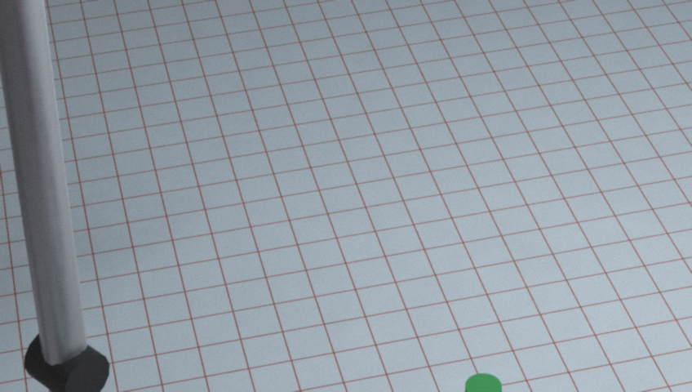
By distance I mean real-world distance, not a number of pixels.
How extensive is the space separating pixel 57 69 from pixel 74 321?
66.6cm

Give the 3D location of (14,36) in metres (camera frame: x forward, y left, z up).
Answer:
(1.268, 0.256, 0.123)

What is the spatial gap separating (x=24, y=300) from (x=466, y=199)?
1.617 feet

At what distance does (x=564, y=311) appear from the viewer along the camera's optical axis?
167.8cm

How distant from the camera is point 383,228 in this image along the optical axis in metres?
1.790

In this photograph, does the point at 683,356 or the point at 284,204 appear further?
the point at 284,204

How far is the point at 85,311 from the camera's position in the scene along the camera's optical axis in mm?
1698

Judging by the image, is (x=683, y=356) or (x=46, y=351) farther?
(x=683, y=356)

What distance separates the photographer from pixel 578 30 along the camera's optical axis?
82.17 inches

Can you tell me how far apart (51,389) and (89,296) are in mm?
237

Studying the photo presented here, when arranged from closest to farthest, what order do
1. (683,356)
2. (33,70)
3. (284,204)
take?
1. (33,70)
2. (683,356)
3. (284,204)

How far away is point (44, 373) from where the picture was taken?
1482 millimetres

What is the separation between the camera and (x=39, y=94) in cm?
130.5

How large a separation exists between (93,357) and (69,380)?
3.0 cm

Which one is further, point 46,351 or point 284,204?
point 284,204

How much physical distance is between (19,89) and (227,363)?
44.0 cm

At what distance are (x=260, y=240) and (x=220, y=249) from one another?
0.146ft

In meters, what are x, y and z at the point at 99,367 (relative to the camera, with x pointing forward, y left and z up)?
(1.492, 0.223, -0.156)

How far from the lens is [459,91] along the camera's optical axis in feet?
6.528

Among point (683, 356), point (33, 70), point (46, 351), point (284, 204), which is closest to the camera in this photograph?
point (33, 70)

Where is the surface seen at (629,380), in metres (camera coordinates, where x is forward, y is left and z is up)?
(1.599, -0.275, -0.179)

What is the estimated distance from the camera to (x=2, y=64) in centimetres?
129.1

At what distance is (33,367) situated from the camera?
1.491 m
